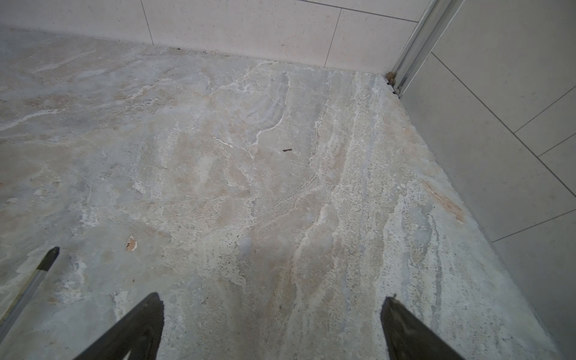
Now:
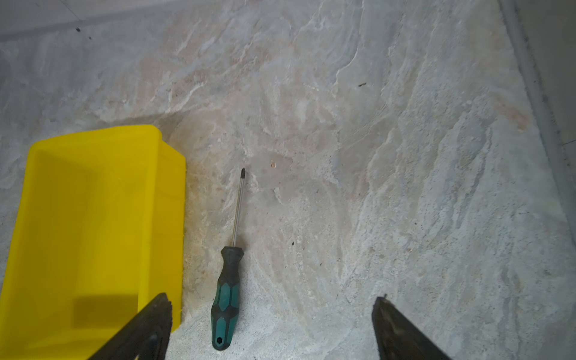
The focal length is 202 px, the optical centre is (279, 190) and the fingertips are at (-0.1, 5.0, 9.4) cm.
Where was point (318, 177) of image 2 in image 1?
[212, 272]
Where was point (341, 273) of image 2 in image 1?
out of view
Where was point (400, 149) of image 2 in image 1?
[338, 234]
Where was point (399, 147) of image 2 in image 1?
[336, 230]
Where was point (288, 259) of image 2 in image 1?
out of view
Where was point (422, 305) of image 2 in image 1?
out of view
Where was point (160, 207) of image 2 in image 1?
out of view
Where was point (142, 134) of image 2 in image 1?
out of view
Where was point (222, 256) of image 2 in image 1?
out of view
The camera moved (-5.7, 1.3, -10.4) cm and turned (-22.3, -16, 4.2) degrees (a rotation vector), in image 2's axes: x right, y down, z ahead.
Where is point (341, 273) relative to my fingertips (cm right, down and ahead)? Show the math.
Same point in image 1: out of view, so can't triangulate
Estimated depth ≈ 24.8 cm
Right of the camera ≈ 7.7 cm
Down from the camera ≈ 9.5 cm
From the fingertips = (right, down, depth) − fingertips = (7.7, 9.5, 24.8) − (-0.1, 5.0, 9.4) = (7.8, 4.5, 15.4) cm
Between the fingers? no
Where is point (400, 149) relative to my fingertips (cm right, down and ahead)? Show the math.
Same point in image 1: (338, 234)
Lens distortion: small
Without the rotation = (338, 234) rotated by (22.3, 16, -4.2) degrees = (407, 147)
Disparity in x = 407 − 400 = 7 px, too small to triangulate
Estimated depth ≈ 26.7 cm
Right of the camera ≈ 16.1 cm
Down from the camera ≈ -5.1 cm
From the fingertips = (right, down, depth) − fingertips = (16.1, -5.1, 26.7) − (-0.1, 5.0, 9.4) = (16.2, -10.1, 17.3) cm
Between the fingers? no
